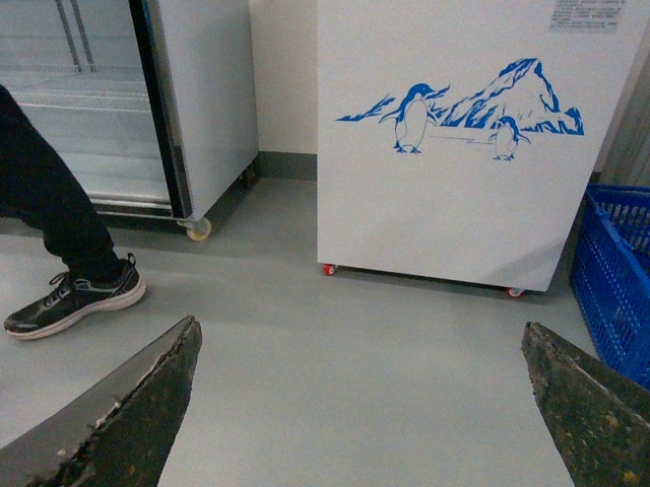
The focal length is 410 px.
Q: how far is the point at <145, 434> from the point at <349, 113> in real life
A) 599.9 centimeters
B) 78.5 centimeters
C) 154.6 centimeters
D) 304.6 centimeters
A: B
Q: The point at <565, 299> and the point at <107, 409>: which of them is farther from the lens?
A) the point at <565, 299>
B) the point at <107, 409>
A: A
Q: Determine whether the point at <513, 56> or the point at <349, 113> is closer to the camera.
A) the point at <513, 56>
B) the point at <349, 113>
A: A
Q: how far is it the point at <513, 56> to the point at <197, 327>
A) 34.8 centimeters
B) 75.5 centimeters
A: B
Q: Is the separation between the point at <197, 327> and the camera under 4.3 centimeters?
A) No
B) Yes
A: A
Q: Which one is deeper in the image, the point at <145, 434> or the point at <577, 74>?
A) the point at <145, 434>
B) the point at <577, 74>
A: B
